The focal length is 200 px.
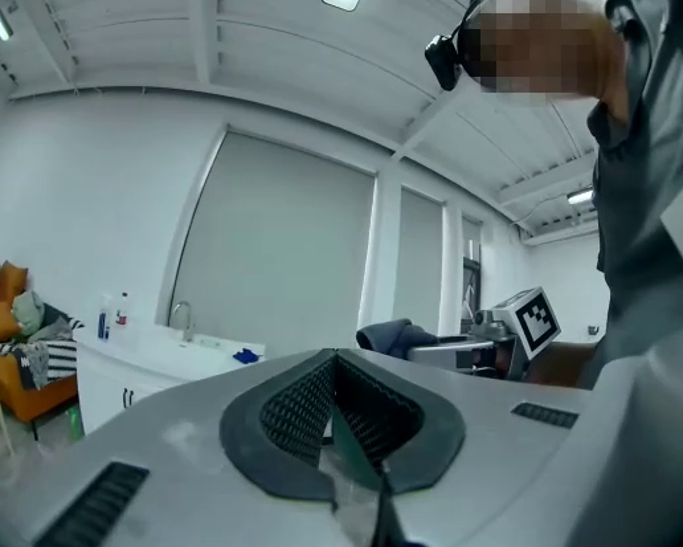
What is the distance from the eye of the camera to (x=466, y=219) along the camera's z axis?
2.534 metres

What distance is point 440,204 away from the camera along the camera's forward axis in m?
2.260

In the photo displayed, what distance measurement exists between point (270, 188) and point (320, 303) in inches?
41.75

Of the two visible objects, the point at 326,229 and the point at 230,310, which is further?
the point at 326,229

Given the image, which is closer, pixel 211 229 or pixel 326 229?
pixel 211 229

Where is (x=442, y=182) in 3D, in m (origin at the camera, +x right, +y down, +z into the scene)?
(1.215, -1.057, 2.092)

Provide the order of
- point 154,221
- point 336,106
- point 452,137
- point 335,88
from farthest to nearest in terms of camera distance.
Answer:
point 452,137, point 336,106, point 335,88, point 154,221

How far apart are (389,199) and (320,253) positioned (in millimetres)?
837

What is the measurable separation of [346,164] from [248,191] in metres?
0.982

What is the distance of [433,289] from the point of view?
2113 millimetres

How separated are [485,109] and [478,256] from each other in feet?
6.435

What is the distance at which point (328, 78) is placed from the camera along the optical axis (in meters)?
1.158

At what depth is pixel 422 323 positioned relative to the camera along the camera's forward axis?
2028 millimetres

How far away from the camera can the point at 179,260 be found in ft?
4.042

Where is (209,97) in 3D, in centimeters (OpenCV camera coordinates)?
(-116.7, -155.3, 116.5)

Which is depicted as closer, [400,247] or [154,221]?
[154,221]

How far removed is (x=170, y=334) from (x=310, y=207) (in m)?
1.428

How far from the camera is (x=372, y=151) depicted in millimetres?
1733

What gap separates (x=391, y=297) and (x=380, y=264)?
0.300 m

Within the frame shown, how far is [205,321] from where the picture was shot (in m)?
1.291

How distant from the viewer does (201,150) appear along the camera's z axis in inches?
45.54

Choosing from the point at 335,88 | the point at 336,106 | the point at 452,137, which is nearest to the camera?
the point at 335,88

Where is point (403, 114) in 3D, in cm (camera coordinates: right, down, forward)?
(57.6, -140.6, 143.8)
